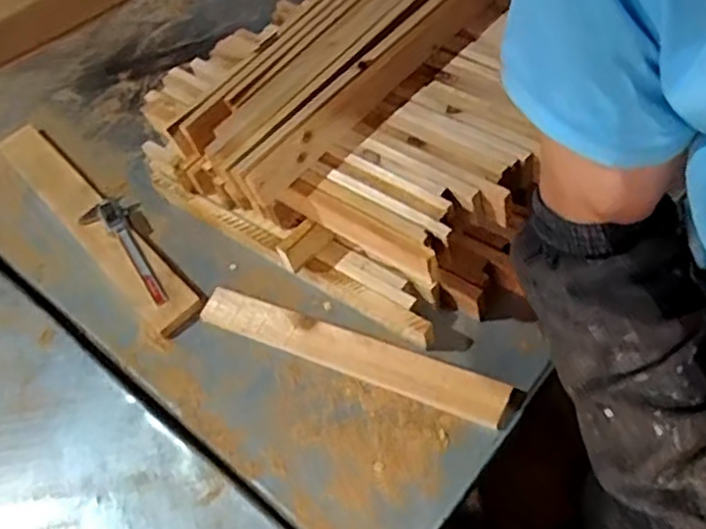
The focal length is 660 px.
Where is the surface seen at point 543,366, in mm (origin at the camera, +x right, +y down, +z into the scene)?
(208, 111, 724)

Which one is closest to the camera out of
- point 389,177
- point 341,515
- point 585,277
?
point 585,277

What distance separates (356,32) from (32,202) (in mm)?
580

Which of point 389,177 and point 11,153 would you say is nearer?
point 389,177

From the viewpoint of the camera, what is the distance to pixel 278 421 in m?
0.75

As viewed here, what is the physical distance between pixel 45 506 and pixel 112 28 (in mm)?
962

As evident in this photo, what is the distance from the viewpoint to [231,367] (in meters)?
0.80

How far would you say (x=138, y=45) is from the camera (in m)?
1.23

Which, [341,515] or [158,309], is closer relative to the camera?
[341,515]

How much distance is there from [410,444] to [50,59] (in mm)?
1061

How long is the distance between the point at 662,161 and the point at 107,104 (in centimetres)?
104.1

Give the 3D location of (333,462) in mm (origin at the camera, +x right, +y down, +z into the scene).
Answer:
(-21, 213, 712)

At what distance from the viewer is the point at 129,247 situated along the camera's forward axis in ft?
3.05

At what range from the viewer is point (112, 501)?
2.398ft

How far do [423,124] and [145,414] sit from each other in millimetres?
471

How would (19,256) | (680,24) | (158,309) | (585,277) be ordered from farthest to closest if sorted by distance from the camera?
(19,256), (158,309), (585,277), (680,24)

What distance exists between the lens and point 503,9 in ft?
2.90

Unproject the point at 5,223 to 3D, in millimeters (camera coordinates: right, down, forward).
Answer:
(-538, -64, 1025)

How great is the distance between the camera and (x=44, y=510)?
0.74 metres

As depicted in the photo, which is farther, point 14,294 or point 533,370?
point 14,294

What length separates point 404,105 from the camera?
0.80m

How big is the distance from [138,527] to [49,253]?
44.1 cm

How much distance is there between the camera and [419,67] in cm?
83.0
